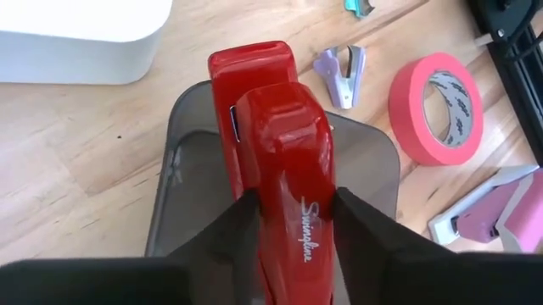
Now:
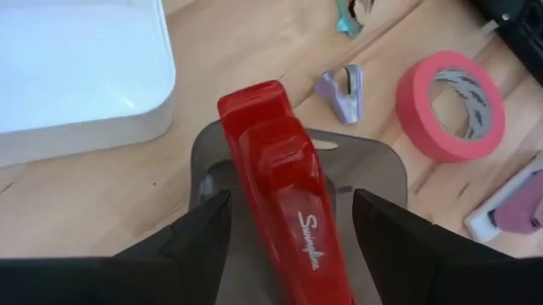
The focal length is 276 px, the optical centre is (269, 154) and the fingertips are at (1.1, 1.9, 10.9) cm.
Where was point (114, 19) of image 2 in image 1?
out of view
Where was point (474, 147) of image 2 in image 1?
[452, 154]
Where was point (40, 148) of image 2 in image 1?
out of view
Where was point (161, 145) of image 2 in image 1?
[135, 92]
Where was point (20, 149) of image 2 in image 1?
out of view
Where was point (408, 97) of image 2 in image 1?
[403, 92]
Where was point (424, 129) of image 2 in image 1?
[413, 127]
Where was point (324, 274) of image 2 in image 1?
[314, 268]
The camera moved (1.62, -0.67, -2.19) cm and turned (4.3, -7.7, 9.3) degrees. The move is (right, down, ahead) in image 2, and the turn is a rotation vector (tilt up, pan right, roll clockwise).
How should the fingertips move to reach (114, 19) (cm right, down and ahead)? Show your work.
In image 1: out of view, so can't triangulate
Depth ≈ 23.0 cm
Right of the camera ≈ -13.1 cm
Down from the camera ≈ -11.5 cm
Offset = (right, down, depth) − fingertips = (-13.1, -11.5, 23.0) − (1.1, 1.9, 10.9) = (-14.2, -13.4, 12.1) cm
Would the fingertips close on that exact spot? no
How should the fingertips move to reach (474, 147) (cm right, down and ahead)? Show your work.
In image 1: (452, 154)
Lens distortion: small
Without the rotation = (452, 154) rotated by (-4.3, 7.7, -9.3) degrees = (510, 140)
Disparity in x = 510 − 474 = 36 px
Pixels from centre = 510 − 269 = 241 px
Depth = (focal length × move right − pixels from centre × move ahead) ÷ disparity = (276 × 1.62 − 241 × (-2.19)) ÷ 36 = (447.12 − (-527.79)) ÷ 36 = 974.91 ÷ 36 = 27.1 cm
Right of the camera ≈ 20.4 cm
Down from the camera ≈ -0.7 cm
Offset = (right, down, depth) − fingertips = (20.4, -0.7, 27.1) − (1.1, 1.9, 10.9) = (19.3, -2.6, 16.2) cm
Would the fingertips close on that exact spot? no
